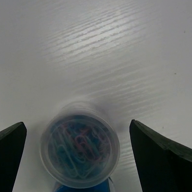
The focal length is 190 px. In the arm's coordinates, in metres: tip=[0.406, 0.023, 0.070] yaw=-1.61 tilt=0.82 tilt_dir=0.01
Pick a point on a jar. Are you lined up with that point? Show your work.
Jar: at (80, 151)
Going straight down, the gripper lands at: (77, 125)
Offset right in the picture ~ 0.002 m
Offset up in the picture ~ -0.018 m
Picture right, in the arm's axes = (cos(yaw), sin(yaw)) = (cos(-1.61), sin(-1.61)) = (-0.039, -0.999)
Picture up, in the arm's axes = (-sin(yaw), cos(yaw)) = (0.999, -0.039)
Move = offset right * picture right + offset up * picture up = 0.002 * (-0.039, -0.999) + (-0.018) * (0.999, -0.039) = (-0.018, -0.001) m
New position = tip + move = (0.406, 0.023) + (-0.018, -0.001) = (0.388, 0.022) m
Length of the move = sqrt((-0.018)**2 + (-0.001)**2) = 0.018 m
Lined up (within 0.02 m)? 0.018 < 0.02, so yes
